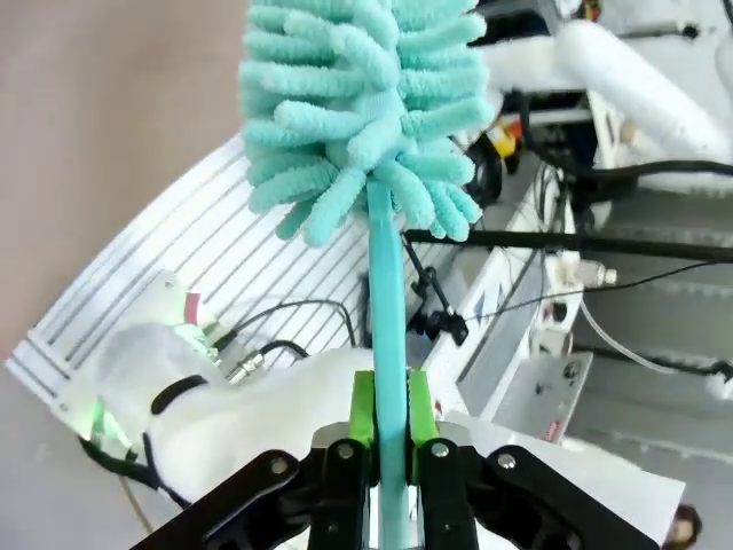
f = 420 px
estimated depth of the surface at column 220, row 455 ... 265 mm
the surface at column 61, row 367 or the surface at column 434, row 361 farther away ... The surface at column 434, row 361
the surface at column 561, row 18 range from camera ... 1373 mm
